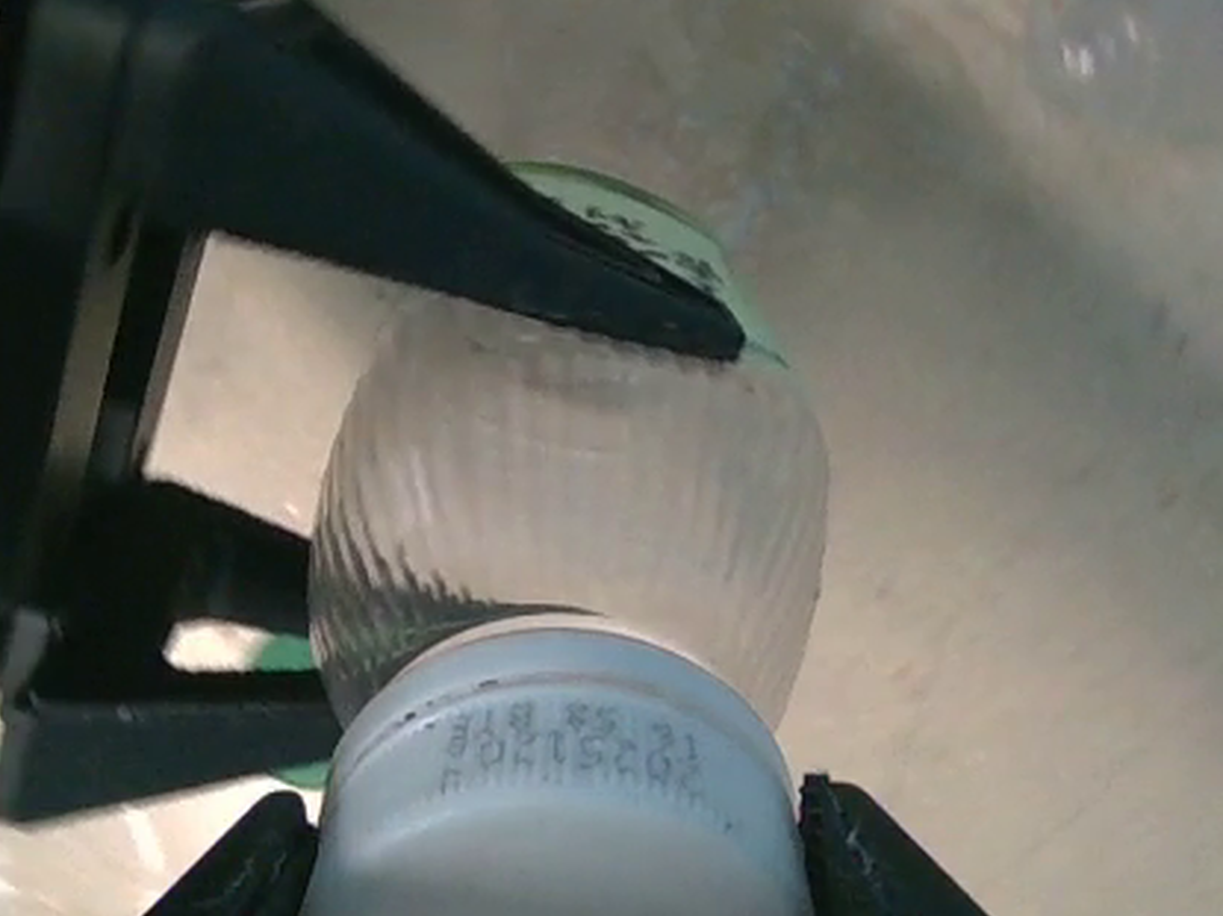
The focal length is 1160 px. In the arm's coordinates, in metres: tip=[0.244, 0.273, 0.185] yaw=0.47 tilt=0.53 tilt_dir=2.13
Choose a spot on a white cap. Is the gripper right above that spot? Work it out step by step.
White cap: pixel (552, 905)
Where the gripper would land: (563, 848)
Offset right in the image ≈ 0.000 m
Offset up in the image ≈ 0.001 m
Image right, in the arm's axes = (cos(yaw), sin(yaw)) = (cos(0.47), sin(0.47)) = (0.892, 0.453)
Image up, in the arm's axes = (-sin(yaw), cos(yaw)) = (-0.453, 0.892)
Move = offset right × image right + offset up × image up = 0.000 × (0.892, 0.453) + 0.001 × (-0.453, 0.892) = (0.000, 0.001) m
Goal = tip + move = (0.244, 0.273) + (0.000, 0.001) = (0.244, 0.274) m
Distance to move = √(0.000² + 0.001²) = 0.001 m
Lined up (within 0.02 m)? 0.001 < 0.02, so yes
